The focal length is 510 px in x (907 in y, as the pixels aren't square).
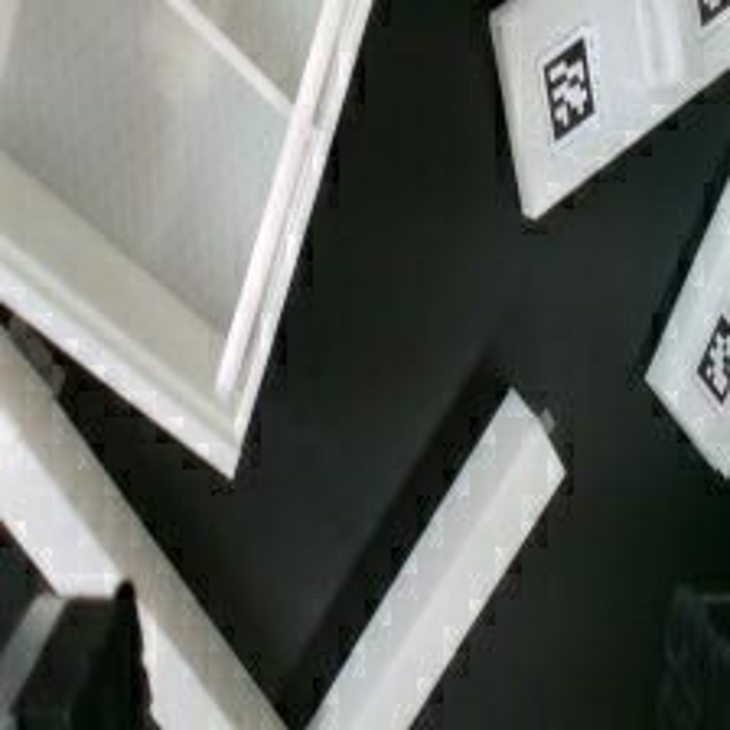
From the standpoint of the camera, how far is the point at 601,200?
254 mm

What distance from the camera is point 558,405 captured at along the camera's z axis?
266 millimetres

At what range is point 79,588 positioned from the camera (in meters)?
0.210

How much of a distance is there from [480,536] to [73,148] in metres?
0.198

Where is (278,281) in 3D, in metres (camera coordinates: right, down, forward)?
(-0.031, -0.015, 0.177)

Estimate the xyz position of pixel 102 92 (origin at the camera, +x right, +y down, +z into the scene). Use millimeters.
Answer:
(-110, -62, 212)

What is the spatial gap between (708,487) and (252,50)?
27.3 cm

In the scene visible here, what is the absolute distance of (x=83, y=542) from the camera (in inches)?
8.22

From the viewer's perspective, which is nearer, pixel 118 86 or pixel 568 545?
pixel 118 86

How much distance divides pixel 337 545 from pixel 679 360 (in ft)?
0.587

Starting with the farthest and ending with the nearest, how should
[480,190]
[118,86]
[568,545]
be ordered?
1. [568,545]
2. [480,190]
3. [118,86]

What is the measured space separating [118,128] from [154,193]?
0.065 ft

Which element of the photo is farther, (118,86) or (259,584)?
(259,584)

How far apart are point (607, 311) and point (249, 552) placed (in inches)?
7.56

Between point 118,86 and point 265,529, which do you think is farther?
point 265,529

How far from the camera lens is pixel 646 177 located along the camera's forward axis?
25.5 centimetres

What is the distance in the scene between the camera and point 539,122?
230 millimetres

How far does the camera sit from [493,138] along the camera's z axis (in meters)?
0.241

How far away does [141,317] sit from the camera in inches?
7.50

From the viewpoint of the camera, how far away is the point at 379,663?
0.246 metres

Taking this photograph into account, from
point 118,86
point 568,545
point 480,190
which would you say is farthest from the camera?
point 568,545

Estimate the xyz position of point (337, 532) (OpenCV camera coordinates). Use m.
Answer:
(-0.016, 0.049, 0.257)

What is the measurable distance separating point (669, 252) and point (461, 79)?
12.2cm
